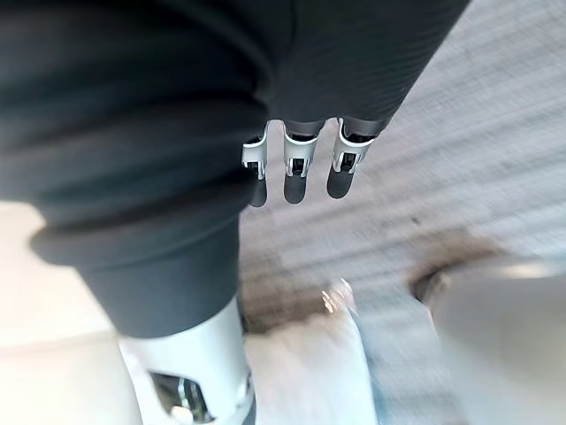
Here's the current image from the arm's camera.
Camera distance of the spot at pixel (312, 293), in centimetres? 58.1 centimetres
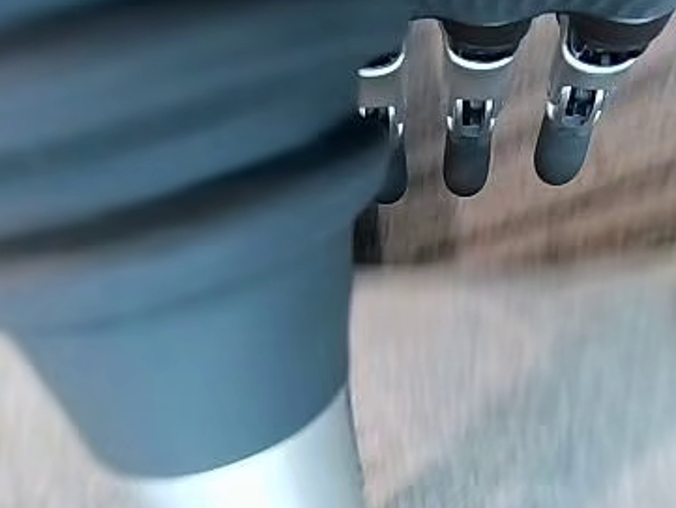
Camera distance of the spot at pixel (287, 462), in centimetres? 7.6 centimetres
